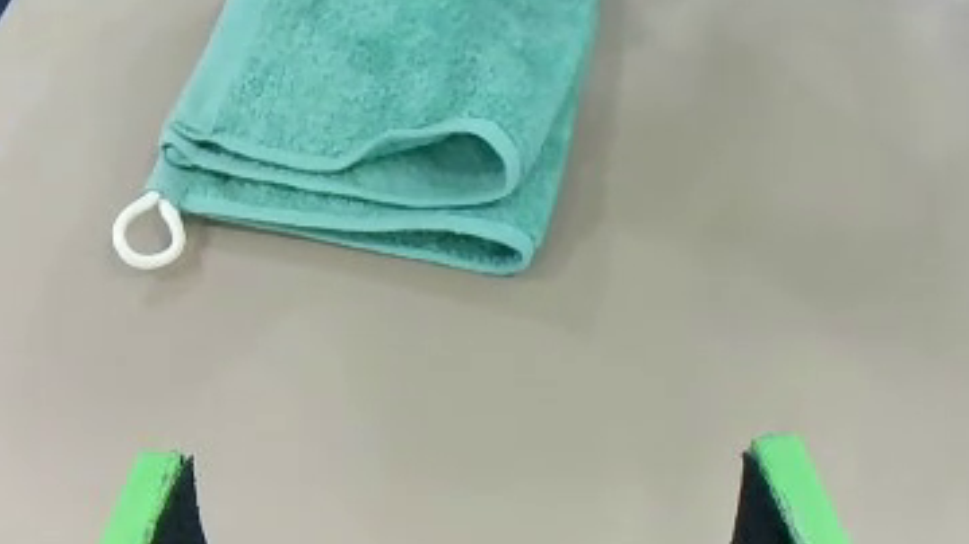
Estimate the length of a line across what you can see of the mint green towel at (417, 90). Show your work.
True size: about 17.1 cm
Edges: (208, 47), (572, 123)
Size in pixels = sqrt((572 - 208)^2 + (123 - 47)^2) = 372 px
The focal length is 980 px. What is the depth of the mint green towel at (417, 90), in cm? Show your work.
Depth = focal length * true size / size in pixels = 980 * 17.1 / 372 = 45.0 cm
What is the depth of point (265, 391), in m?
0.349
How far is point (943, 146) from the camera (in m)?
0.430
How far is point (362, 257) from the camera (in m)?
0.384
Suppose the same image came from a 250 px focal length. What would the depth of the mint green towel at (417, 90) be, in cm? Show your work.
Depth = focal length * true size / size in pixels = 250 * 17.1 / 372 = 11.5 cm
